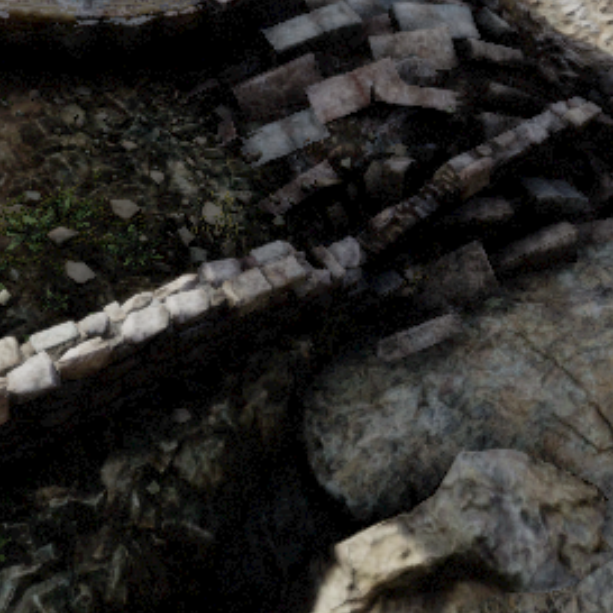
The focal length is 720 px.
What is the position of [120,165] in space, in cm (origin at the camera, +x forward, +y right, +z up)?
(480, -121, 96)

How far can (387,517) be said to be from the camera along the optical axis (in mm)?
3943

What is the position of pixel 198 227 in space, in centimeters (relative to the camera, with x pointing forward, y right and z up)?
(463, -67, 52)

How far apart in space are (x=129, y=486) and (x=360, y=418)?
53.0 inches

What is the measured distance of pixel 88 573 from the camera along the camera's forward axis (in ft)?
11.5

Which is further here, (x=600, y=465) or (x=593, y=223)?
(x=593, y=223)

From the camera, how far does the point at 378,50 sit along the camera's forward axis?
17.8 feet

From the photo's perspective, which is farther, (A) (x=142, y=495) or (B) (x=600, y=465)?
(B) (x=600, y=465)

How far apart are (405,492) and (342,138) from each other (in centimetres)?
250

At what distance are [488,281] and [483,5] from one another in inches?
114

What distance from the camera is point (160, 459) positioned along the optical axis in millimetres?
3793

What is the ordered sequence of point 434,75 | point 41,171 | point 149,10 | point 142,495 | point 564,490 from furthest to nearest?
point 434,75 → point 149,10 → point 41,171 → point 564,490 → point 142,495

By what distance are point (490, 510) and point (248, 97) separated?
10.7ft

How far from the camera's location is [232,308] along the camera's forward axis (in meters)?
3.55

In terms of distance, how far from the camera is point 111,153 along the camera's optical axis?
4843 millimetres

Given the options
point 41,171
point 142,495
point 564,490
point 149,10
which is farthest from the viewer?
point 149,10

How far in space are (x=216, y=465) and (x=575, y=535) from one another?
1.99 m

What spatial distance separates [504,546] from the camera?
12.7 ft

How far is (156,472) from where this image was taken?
3.76 meters

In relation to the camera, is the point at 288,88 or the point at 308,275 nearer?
the point at 308,275

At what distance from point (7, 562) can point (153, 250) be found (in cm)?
174

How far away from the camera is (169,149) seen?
4.98 m

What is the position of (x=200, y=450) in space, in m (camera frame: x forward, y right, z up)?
(3.86, -0.52, -0.72)
